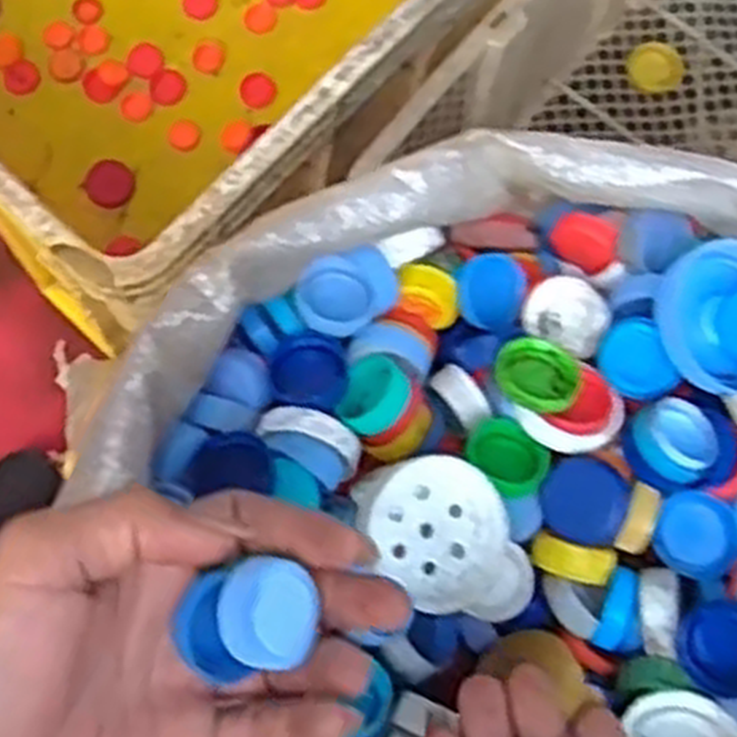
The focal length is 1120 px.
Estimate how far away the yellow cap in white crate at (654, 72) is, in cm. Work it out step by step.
Endpoints: (623, 68), (686, 69)
Real size: about 5.0 cm
Size in the image = sqrt((686 - 623)^2 + (69 - 68)^2) = 63 px
Depth = focal length * real size / size in the image = 1120 * 5.0 / 63 = 88.9 cm
